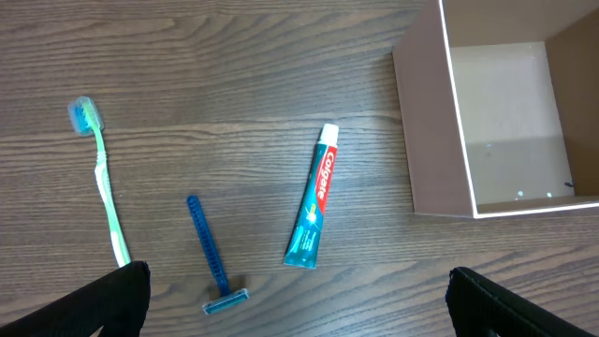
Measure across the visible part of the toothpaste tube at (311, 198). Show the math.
Physical span ≈ 14.5 cm
Opposite edges: (299, 266), (326, 124)
Apparent span = √((326 − 299)² + (266 − 124)²) = 145 px
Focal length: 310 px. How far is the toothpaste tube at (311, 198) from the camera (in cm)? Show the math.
Distance = focal length × physical span / apparent span = 310 × 14.5 / 145 = 31.0 cm
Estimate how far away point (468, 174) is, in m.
0.218
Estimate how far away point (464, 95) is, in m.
0.340
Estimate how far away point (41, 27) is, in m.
0.326
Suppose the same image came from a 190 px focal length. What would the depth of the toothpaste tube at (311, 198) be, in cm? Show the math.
Distance = focal length × physical span / apparent span = 190 × 14.5 / 145 = 19.0 cm
